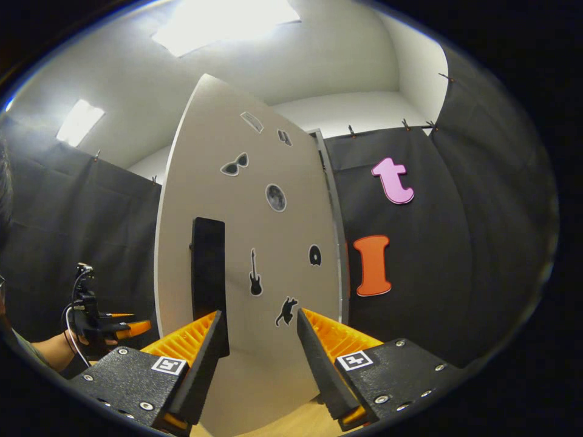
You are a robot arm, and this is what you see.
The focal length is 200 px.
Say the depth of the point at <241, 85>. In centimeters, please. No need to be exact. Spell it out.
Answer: One hundred sixty-four centimetres
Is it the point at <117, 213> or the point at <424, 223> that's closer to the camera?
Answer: The point at <424, 223>
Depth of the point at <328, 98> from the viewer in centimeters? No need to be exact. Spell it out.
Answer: One hundred eighty-nine centimetres
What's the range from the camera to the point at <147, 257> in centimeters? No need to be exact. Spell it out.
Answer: One hundred three centimetres
